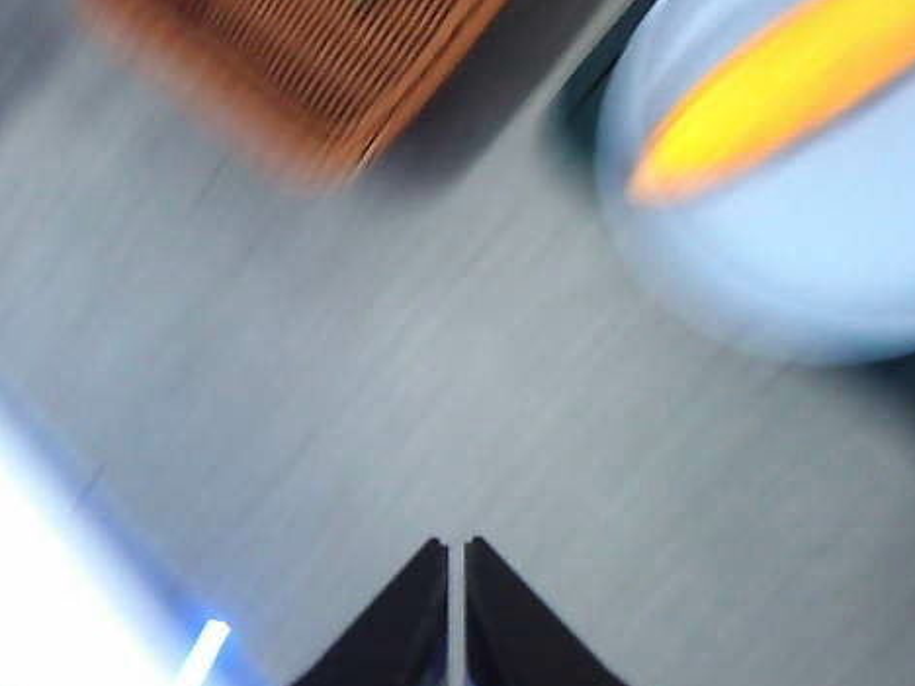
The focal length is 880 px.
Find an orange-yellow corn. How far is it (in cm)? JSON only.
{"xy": [851, 38], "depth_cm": 35.4}
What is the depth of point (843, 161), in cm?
38.9
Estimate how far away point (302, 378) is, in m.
0.43
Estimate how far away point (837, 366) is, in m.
0.38
